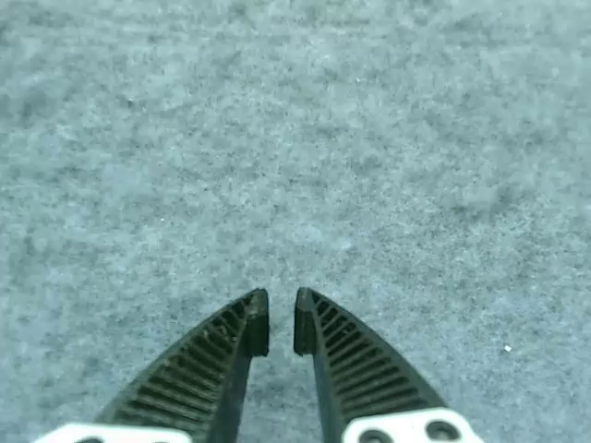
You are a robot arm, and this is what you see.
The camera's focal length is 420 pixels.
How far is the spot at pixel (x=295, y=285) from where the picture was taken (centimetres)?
14.8 cm
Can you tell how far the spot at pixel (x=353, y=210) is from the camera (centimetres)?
15.4 cm
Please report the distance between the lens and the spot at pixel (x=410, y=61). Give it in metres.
0.166 m
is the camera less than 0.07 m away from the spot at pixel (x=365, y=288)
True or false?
false
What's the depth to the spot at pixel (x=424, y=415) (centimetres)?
7.6 cm
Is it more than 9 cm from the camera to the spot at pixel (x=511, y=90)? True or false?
true
